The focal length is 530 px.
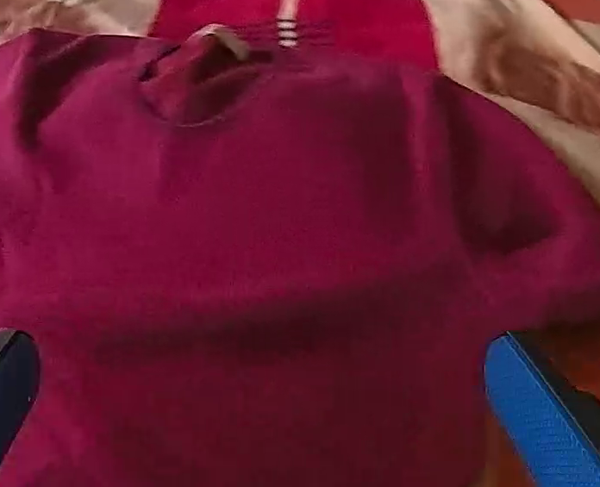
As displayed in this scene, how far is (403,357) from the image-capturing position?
9.31 inches

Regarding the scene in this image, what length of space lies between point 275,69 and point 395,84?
7.6 centimetres

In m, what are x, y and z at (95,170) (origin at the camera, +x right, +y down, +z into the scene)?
(-0.123, -0.043, 0.303)

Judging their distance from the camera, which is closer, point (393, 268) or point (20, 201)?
point (393, 268)

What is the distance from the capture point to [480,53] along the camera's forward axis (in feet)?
1.32

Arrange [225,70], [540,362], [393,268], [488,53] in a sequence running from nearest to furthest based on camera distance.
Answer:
[540,362] → [393,268] → [225,70] → [488,53]

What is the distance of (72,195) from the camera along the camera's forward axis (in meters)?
0.30

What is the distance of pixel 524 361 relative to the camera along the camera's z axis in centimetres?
9.7

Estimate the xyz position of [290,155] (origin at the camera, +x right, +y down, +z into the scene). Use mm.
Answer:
(-5, -48, 292)

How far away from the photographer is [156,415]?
0.23m

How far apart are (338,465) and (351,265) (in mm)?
95

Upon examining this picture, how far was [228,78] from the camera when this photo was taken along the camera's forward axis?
30.9 centimetres

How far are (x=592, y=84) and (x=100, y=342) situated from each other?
0.42m

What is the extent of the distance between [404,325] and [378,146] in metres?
0.11

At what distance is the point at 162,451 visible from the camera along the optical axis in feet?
0.70

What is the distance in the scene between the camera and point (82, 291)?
0.850 ft

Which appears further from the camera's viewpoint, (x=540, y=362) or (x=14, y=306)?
(x=14, y=306)

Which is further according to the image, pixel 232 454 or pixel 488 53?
pixel 488 53

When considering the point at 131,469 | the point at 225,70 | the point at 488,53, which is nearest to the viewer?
the point at 131,469

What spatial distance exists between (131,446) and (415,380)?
0.13m

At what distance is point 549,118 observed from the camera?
32.5 centimetres

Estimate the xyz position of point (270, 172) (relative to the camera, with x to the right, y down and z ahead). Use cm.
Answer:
(-1.6, -3.8, 28.8)
